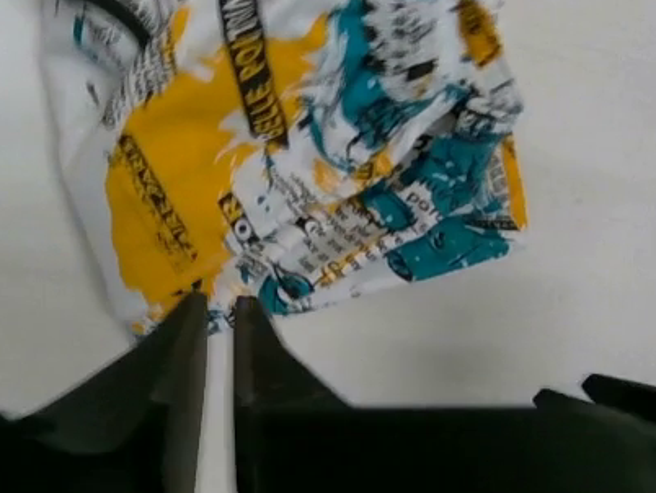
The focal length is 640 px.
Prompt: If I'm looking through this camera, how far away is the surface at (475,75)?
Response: about 36.4 centimetres

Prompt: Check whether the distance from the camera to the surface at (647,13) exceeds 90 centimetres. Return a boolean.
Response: false

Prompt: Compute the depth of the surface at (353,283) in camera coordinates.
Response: about 37.2 centimetres

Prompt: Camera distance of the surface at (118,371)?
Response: about 9.8 centimetres

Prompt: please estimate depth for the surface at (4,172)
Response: about 31.1 centimetres

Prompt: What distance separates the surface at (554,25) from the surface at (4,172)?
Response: about 33.7 centimetres

